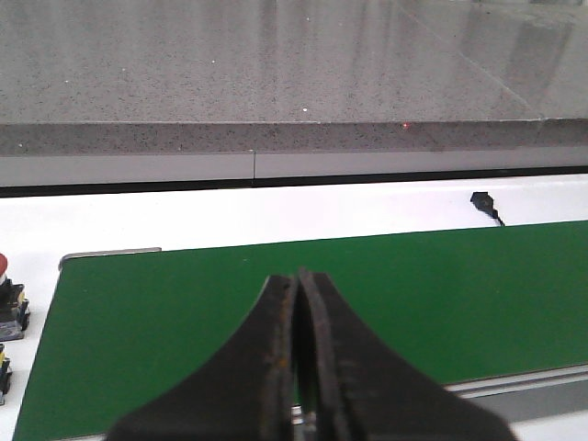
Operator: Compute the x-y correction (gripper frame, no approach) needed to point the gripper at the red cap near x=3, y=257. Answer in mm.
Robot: The sideways and vertical offset from the gripper's axis to the red cap near x=3, y=257 is 228 millimetres to the left and 97 millimetres down.
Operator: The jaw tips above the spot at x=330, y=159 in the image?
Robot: No.
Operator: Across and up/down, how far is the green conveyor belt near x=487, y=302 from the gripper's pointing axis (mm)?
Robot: The gripper should go 160 millimetres to the right and 135 millimetres down.
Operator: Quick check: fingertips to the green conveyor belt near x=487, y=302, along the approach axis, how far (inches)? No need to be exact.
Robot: Estimated 9 inches.
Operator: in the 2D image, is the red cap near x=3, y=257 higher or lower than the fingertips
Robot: The red cap near x=3, y=257 is higher in the 2D image.
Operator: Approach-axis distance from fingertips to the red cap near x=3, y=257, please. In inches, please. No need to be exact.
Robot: 9 inches.
